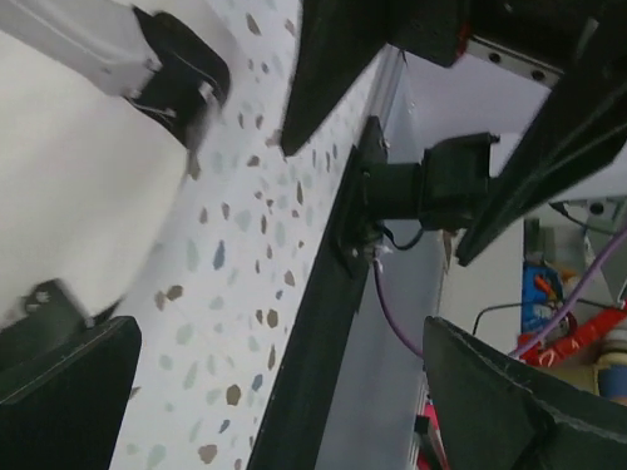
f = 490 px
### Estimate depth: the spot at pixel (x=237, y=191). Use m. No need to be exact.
0.33

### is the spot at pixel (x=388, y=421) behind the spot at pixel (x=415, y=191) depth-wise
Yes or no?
yes

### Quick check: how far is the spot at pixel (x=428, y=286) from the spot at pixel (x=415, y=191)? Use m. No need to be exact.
0.46

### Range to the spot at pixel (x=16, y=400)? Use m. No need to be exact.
0.08

